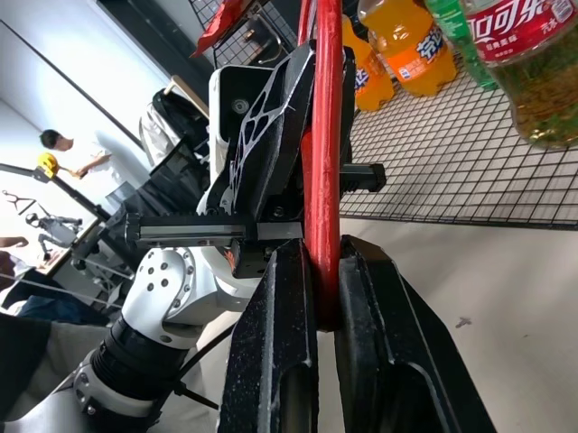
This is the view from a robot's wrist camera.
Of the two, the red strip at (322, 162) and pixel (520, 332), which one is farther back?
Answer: Pixel (520, 332).
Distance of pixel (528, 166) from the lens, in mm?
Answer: 244 mm.
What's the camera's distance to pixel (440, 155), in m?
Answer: 0.320 m.
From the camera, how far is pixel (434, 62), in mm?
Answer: 371 mm.
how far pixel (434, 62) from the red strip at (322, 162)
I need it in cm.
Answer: 36.0 cm.
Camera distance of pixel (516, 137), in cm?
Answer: 26.9 cm.
